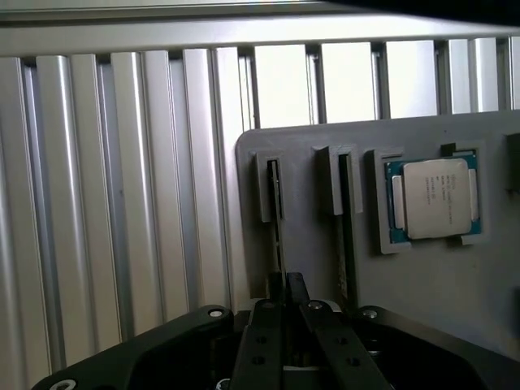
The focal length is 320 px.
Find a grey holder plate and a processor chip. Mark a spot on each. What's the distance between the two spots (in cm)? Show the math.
Grey holder plate: at (457, 286), depth ≈ 18.7 cm
Processor chip: at (437, 190), depth ≈ 16.9 cm
Difference in the image plane ≈ 6.1 cm
Depth difference = 18.7 − 16.9 = 1.8 cm
Straight-line distance = √(difference in the image plane² + depth difference²) = √(6.1² + 1.8²) = 6.4 cm
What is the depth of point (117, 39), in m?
0.177
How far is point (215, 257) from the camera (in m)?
0.183
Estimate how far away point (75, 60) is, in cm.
17.6
